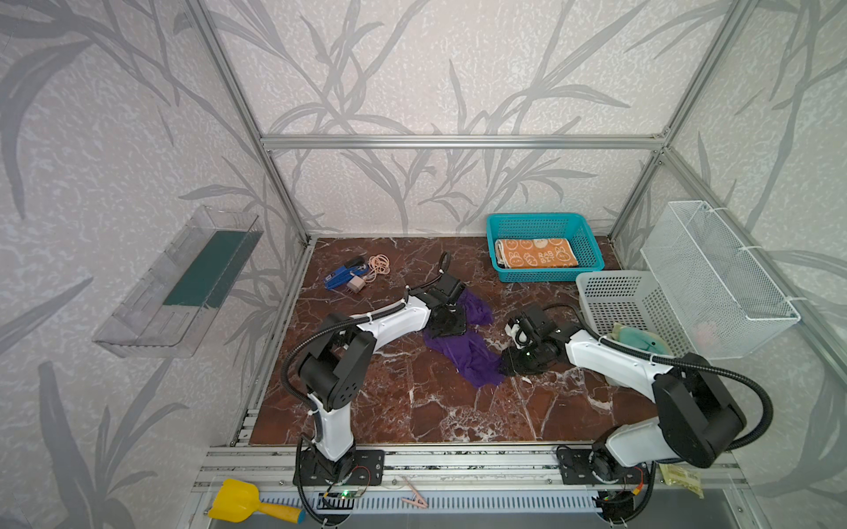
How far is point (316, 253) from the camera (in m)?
1.204
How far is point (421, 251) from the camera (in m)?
1.210
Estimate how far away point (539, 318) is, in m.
0.724
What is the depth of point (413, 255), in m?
1.198
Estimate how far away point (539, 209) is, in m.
1.211
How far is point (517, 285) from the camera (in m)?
1.103
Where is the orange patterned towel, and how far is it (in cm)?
(513, 253), 114.0 cm
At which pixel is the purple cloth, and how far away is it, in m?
(470, 354), 0.902 m
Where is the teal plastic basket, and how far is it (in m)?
(573, 227), 1.195 m
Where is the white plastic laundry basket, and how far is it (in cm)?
(600, 300), 106.4 cm
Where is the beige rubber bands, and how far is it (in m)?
(379, 264), 1.147 m
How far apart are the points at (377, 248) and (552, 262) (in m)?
0.638
